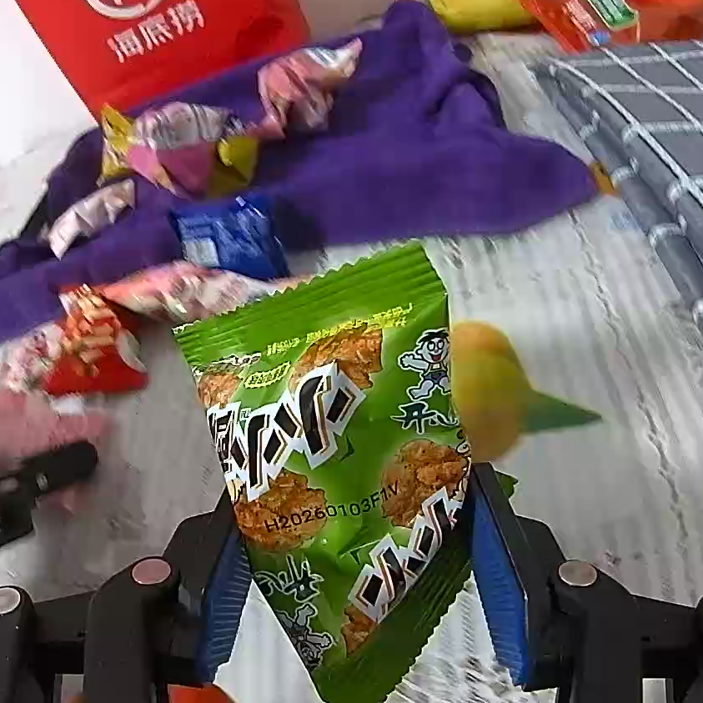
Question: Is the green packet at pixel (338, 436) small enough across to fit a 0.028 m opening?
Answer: Nope.

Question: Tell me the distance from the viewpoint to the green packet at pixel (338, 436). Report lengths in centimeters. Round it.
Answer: Estimated at 9 cm.

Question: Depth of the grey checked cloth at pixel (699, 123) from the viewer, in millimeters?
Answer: 199 mm, roughly.

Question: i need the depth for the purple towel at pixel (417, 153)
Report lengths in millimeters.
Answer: Its depth is about 222 mm.

